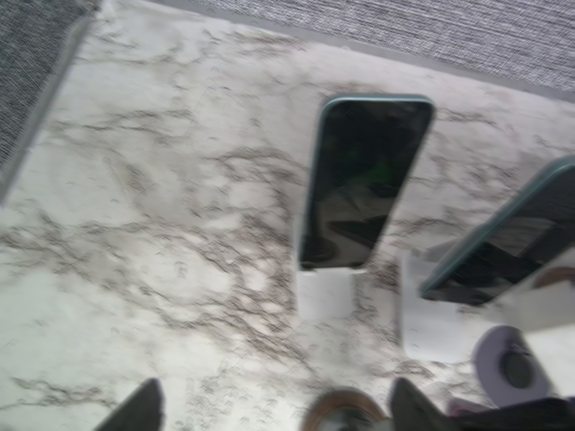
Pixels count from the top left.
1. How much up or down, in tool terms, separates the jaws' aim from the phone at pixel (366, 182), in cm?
3.6 up
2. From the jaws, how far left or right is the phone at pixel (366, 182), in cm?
6.7 to the right
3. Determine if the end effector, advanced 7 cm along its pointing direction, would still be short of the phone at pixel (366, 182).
yes
